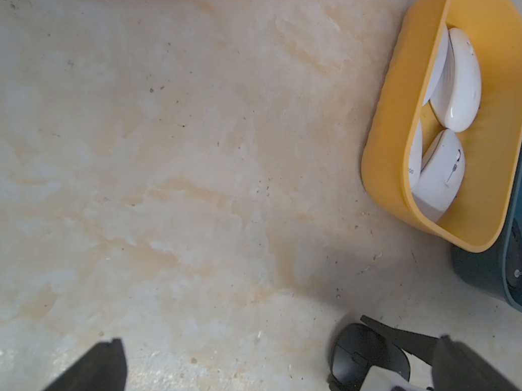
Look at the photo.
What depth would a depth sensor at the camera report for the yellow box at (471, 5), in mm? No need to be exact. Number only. 348
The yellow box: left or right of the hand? right
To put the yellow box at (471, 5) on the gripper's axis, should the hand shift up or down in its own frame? up
